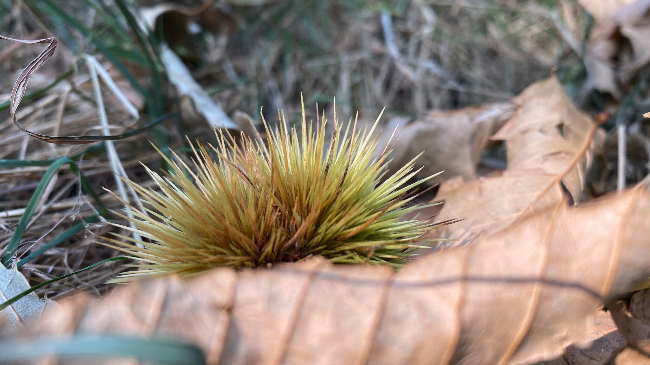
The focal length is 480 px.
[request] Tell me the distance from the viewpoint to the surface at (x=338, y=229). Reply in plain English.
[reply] It's about 103 mm away.
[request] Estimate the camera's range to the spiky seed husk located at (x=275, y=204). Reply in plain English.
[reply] 105 mm from the camera.
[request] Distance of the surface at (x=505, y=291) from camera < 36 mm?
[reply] No.
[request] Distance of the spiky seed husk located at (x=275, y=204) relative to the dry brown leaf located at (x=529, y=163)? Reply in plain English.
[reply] Just about 76 mm.
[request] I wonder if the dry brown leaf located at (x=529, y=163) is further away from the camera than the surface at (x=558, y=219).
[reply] Yes.
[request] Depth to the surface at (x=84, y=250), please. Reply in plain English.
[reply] Somewhere near 137 mm.
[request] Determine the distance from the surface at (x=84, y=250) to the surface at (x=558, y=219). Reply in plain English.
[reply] Looks like 123 mm.
